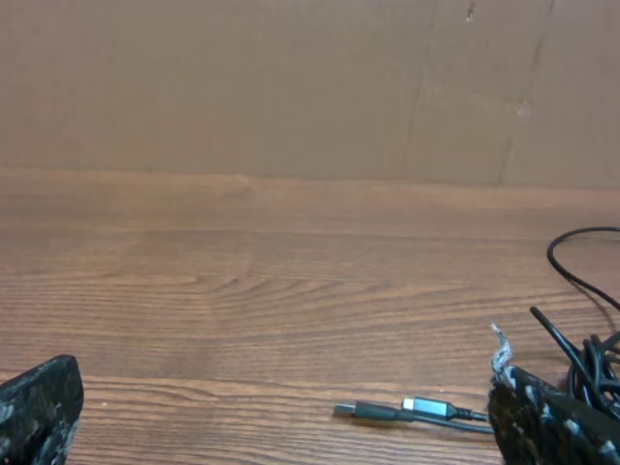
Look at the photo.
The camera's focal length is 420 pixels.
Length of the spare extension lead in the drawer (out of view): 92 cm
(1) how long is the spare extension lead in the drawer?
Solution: The spare extension lead is 92 cm long.
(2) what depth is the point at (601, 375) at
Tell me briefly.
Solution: 270 mm from the camera.
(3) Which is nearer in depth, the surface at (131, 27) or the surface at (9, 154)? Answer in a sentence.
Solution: The nearer one is the surface at (131, 27).
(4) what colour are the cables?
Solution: The cables are black.
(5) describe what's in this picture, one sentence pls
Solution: Black cables, two with their connector ends showing, lie on the right side of a wood-grain tabletop in front of a plain brown panel, with dark gripper fingers at the lower corners.
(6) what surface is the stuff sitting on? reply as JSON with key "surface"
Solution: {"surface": "wood-grain tabletop"}
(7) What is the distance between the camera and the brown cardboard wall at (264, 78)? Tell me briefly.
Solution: About 534 mm from the camera.
